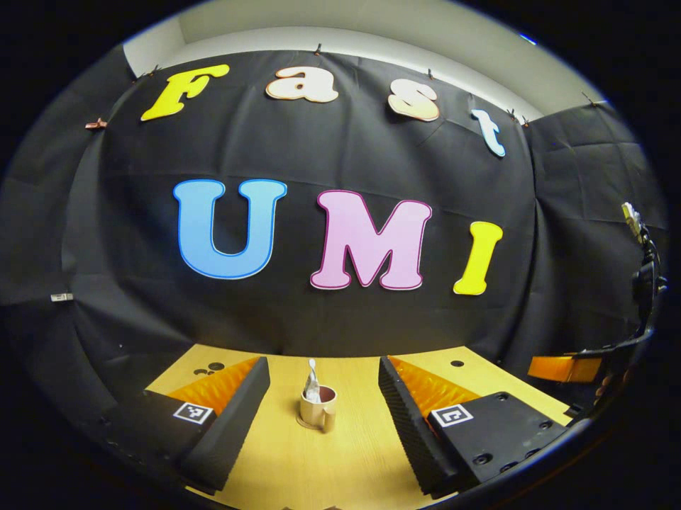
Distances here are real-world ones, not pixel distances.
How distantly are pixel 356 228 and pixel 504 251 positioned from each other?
64.1 cm

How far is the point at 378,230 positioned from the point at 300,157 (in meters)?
0.345

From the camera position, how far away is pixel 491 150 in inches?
28.24

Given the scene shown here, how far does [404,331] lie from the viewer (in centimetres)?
74.2

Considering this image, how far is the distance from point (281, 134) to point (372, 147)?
28.9cm

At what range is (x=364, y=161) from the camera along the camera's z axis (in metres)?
0.645

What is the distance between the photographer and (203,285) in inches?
23.95

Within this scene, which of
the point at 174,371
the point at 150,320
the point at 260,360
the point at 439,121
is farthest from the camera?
the point at 439,121

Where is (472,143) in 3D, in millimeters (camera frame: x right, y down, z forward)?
(540, -514, 699)

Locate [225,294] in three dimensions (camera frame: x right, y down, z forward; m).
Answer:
(-0.354, 0.137, 0.630)

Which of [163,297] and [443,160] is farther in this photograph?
[443,160]

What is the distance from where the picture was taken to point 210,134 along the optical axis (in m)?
0.543

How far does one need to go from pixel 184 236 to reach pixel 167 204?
0.139 metres

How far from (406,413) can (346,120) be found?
2.594 ft

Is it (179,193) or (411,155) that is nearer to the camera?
(179,193)

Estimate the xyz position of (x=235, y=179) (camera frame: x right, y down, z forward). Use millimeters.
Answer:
(-306, -257, 588)

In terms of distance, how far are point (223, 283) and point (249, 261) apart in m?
0.126

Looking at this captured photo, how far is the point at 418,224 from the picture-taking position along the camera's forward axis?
0.683 m

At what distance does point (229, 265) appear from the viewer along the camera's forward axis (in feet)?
1.956

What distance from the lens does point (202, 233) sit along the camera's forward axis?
22.63 inches

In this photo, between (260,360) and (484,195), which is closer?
(260,360)

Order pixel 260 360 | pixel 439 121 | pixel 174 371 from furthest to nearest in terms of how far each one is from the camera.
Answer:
pixel 439 121
pixel 174 371
pixel 260 360

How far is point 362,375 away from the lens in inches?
25.11
